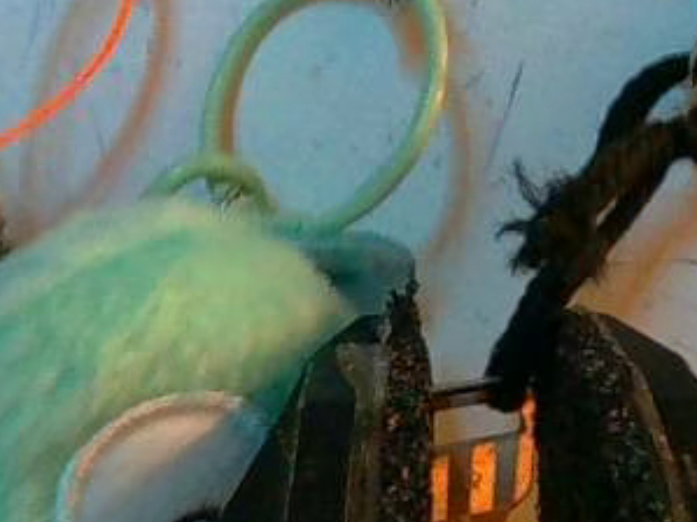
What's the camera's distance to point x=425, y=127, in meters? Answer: About 0.130 meters from the camera.
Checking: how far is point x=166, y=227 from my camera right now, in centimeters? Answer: Somewhere near 11.7 centimeters.
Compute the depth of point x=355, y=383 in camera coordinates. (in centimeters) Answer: The depth is 8.7 centimeters.
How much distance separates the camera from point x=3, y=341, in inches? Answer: Estimated at 4.2 inches.
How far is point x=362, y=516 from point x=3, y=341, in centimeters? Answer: Best guess: 5.1 centimeters.
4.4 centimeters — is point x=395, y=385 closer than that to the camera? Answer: no
